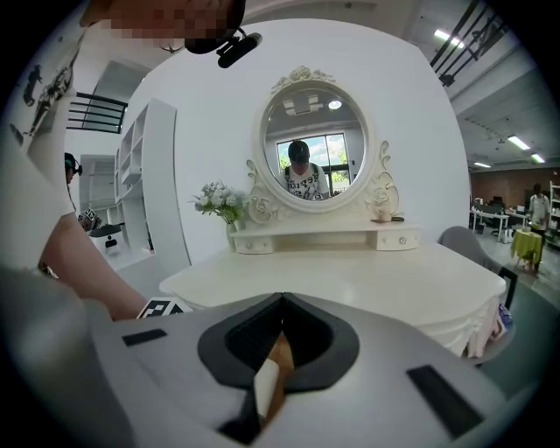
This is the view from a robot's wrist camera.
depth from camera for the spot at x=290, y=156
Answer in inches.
22.1
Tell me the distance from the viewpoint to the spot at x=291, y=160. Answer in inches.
22.2
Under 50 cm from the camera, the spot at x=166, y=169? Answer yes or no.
no
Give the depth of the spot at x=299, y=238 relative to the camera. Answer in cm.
57.6
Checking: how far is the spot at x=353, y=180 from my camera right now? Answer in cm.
48.8
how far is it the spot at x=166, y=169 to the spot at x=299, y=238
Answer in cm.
103.5
